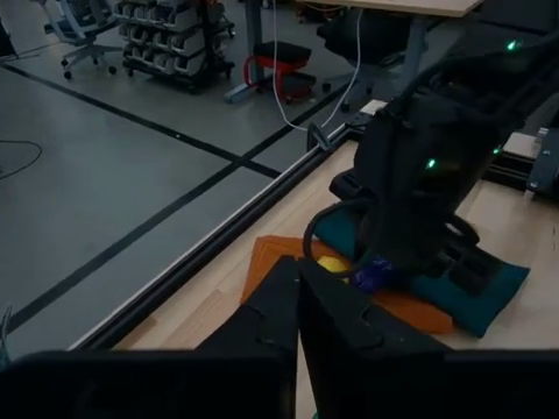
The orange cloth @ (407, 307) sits 35.9 cm from the gripper's fingertips.
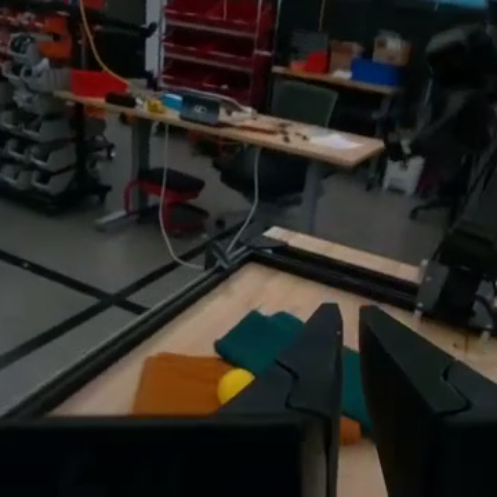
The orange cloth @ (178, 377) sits 43.8 cm from the gripper's fingertips.
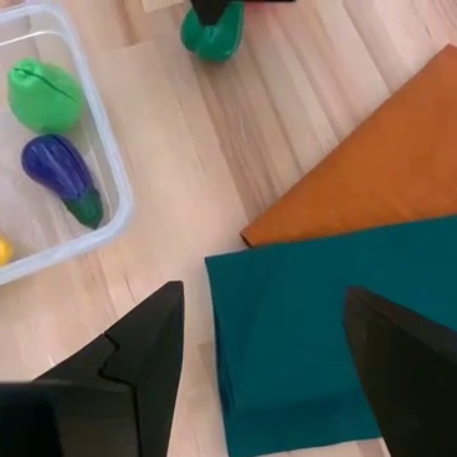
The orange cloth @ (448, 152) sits 26.7 cm from the gripper's fingertips.
